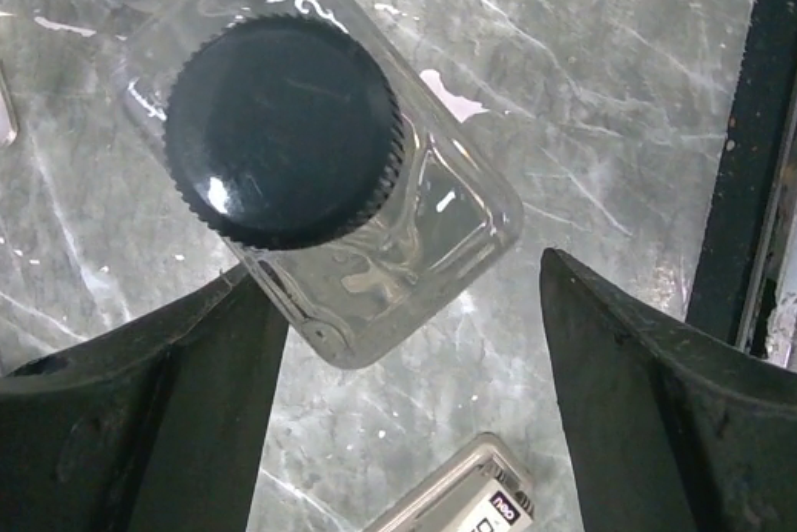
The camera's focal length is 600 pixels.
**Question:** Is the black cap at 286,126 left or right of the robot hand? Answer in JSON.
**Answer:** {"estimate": "left"}

